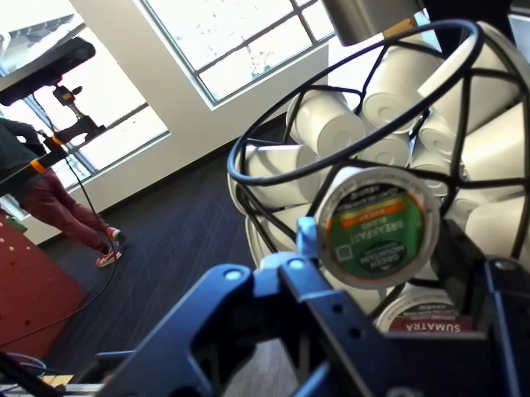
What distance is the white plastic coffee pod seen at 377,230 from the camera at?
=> 15.9 cm
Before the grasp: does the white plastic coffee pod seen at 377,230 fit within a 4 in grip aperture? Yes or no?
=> yes
